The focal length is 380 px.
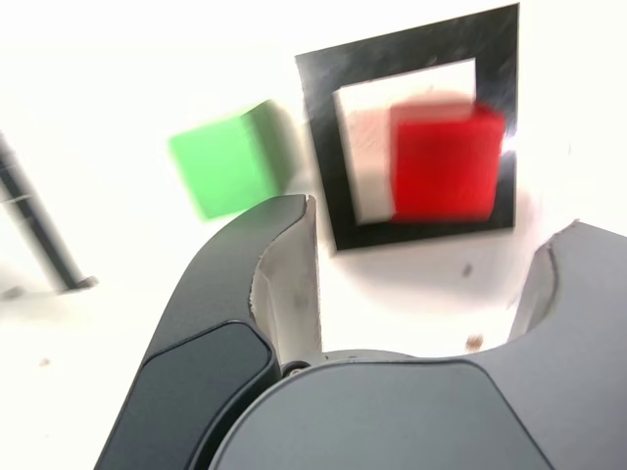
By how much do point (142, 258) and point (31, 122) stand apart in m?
0.10

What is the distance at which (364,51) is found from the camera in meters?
0.17

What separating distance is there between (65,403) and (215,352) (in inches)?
13.42

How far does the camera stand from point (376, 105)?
0.598 ft

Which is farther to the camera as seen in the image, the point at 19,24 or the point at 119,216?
the point at 119,216

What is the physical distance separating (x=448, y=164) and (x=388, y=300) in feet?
0.35

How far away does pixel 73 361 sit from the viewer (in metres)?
0.29

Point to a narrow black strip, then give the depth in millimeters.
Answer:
(35,225), 238 millimeters

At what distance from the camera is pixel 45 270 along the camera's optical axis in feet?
0.84

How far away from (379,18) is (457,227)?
111 millimetres

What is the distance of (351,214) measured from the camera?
0.689ft

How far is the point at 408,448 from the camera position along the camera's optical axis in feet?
0.16

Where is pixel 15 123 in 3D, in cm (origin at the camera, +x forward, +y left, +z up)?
(20.7, 16.2, 6.1)

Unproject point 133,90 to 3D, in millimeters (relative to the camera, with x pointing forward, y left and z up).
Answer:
(192, 90, 73)

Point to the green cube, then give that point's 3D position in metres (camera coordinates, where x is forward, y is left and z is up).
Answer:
(223, 170), at (0.163, 0.037, 0.028)

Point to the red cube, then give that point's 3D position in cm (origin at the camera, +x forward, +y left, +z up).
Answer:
(445,161), at (15.0, -5.3, 2.9)

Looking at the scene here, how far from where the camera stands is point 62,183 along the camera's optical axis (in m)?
0.22

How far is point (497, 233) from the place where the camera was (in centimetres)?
20.5

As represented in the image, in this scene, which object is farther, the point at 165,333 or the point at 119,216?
the point at 119,216

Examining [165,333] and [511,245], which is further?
[511,245]
